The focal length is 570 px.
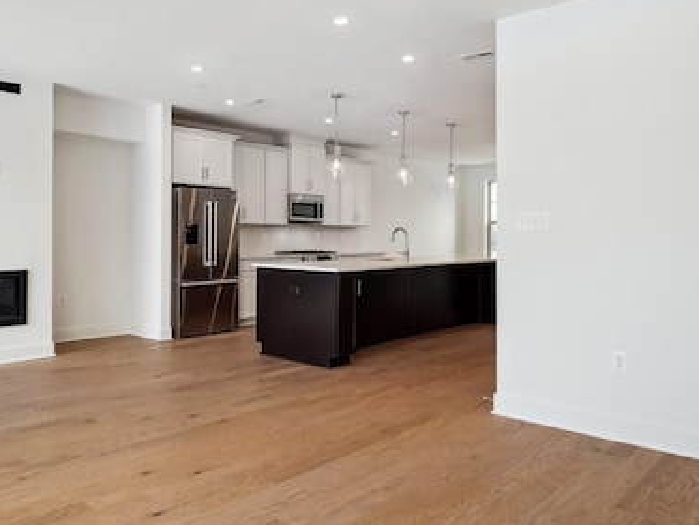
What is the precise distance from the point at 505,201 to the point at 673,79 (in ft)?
3.72

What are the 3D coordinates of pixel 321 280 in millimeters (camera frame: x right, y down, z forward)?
(-268, 157, 5171)

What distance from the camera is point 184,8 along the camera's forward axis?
11.8 feet

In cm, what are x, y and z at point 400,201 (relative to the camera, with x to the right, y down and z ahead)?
(87, -110, 1041)

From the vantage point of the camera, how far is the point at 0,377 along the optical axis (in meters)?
4.56

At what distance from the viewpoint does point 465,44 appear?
441 cm

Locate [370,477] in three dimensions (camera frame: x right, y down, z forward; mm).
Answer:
(89, 1040, 2849)

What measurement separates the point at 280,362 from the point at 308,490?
8.84 feet

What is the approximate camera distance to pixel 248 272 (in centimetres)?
763

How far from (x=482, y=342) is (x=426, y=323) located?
672 mm

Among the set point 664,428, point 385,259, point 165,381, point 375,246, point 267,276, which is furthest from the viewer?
point 375,246

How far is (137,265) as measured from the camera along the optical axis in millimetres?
6724

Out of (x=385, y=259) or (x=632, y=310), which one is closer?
(x=632, y=310)

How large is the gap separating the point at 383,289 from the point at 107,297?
3.26 m

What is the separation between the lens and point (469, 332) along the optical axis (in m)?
7.10

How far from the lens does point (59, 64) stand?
4759 millimetres

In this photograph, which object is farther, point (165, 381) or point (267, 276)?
point (267, 276)

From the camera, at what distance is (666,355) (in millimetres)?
3387

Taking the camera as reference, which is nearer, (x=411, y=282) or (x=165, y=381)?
(x=165, y=381)

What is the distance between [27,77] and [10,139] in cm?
61

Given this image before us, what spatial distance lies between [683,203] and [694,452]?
134 cm

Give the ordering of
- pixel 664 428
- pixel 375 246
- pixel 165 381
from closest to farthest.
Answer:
pixel 664 428 → pixel 165 381 → pixel 375 246

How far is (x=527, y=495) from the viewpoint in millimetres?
2714
